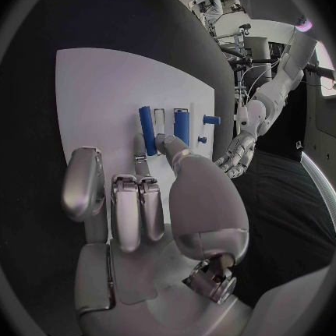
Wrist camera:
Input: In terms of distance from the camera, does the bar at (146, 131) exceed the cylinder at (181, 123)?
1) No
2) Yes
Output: 1)
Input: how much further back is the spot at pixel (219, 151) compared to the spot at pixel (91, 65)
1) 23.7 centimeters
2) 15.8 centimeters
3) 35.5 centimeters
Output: 3)
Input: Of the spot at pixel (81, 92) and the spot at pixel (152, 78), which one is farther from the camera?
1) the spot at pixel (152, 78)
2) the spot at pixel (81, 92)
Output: 1)
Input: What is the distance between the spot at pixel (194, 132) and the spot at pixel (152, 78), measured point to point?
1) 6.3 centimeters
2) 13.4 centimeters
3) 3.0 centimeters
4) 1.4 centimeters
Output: 2)
